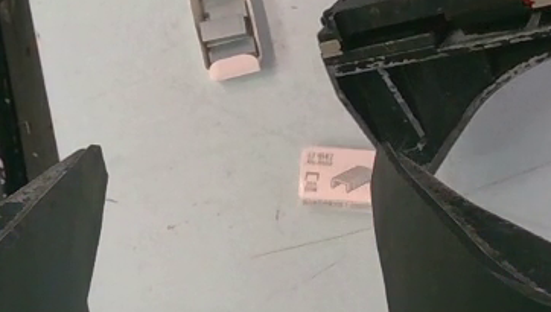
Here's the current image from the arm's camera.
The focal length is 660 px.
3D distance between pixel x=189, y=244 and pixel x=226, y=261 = 22mm
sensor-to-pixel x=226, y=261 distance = 364mm
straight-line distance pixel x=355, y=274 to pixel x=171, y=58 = 163mm
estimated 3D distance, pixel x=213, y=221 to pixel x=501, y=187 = 156mm
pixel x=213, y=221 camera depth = 369mm
